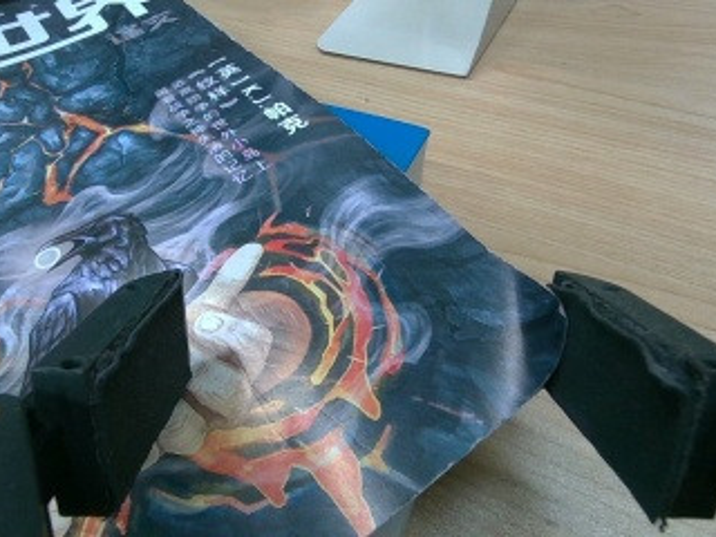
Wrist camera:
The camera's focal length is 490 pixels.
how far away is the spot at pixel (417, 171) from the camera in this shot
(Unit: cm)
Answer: About 15.1 centimetres
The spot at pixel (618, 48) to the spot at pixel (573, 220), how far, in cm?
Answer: About 10.3 centimetres
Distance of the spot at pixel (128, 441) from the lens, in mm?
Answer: About 63 millimetres
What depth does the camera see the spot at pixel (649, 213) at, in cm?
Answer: About 17.1 centimetres
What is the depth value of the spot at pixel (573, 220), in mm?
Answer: About 172 millimetres
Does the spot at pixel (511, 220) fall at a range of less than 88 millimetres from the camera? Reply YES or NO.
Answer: NO
